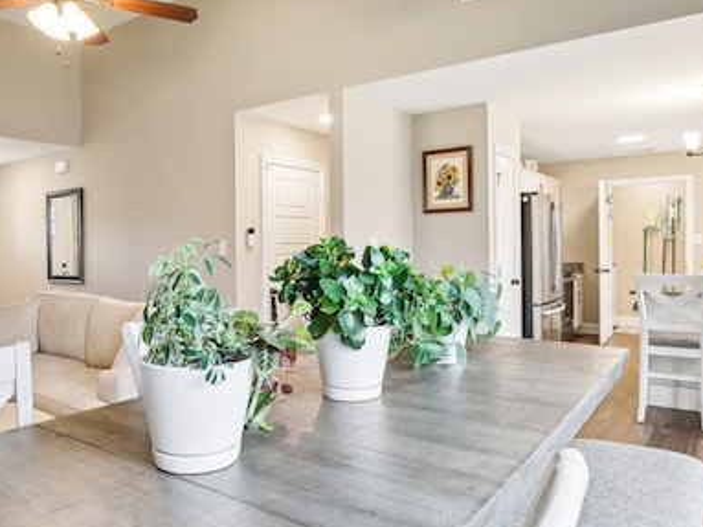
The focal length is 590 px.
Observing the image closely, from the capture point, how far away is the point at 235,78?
4.69m

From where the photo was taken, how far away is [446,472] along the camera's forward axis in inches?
34.6

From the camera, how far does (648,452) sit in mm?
1527

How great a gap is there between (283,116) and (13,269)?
13.9 ft

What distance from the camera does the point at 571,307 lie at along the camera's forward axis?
733cm

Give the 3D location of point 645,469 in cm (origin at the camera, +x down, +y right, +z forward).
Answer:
(46, 66, 141)

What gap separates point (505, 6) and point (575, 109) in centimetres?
174

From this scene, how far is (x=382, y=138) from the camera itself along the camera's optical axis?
458 cm

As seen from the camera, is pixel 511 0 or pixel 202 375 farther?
pixel 511 0

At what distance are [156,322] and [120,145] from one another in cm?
524

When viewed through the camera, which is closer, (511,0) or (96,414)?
(96,414)

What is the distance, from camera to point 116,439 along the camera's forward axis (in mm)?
1016

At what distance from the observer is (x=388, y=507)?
771mm

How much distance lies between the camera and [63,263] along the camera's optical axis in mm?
6208

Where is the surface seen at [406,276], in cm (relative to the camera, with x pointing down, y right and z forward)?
(3, 12, 133)

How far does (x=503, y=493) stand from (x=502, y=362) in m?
0.78

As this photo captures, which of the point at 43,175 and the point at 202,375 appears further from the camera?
the point at 43,175

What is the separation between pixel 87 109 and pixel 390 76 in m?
3.64

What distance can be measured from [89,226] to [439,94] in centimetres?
380

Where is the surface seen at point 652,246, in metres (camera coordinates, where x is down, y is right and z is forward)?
(-0.25, 4.16, 8.44)

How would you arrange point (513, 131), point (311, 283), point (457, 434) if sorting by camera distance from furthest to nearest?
point (513, 131), point (311, 283), point (457, 434)

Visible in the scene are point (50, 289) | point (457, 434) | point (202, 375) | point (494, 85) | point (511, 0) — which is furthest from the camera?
point (50, 289)

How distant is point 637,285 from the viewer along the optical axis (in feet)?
13.3
